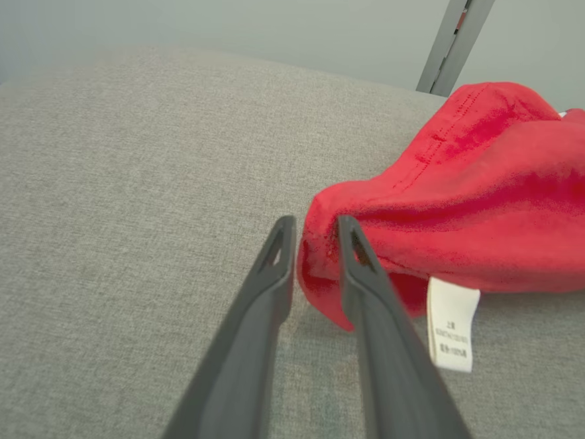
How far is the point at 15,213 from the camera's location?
0.182 m

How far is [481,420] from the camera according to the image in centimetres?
13.9

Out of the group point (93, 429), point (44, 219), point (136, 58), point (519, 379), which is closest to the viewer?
point (93, 429)

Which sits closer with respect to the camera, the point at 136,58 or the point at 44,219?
the point at 44,219

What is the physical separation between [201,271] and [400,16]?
0.630 meters

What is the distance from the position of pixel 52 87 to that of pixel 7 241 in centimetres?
18.9

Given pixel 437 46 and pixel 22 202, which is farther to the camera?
pixel 437 46

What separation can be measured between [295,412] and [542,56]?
78.4 cm

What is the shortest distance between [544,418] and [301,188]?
176 millimetres

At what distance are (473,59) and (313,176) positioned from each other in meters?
0.596

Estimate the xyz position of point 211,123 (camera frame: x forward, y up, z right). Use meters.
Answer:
(0.260, 0.078, -0.065)

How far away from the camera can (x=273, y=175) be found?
0.735ft

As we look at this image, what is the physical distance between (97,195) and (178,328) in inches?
4.02

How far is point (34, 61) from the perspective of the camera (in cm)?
71.9

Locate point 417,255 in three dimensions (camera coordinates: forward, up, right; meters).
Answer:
(0.129, -0.015, 0.052)

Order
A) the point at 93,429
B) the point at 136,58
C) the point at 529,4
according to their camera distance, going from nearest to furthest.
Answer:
the point at 93,429
the point at 136,58
the point at 529,4

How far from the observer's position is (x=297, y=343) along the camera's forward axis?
152mm

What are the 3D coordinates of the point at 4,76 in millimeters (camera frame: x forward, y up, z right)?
(752, 339, -684)

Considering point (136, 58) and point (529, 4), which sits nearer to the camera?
point (136, 58)

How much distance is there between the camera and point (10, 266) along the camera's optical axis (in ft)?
0.527

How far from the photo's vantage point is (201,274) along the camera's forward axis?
0.552 ft

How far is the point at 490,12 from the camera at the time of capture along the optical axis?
0.552 metres

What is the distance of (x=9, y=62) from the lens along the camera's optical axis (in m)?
0.729
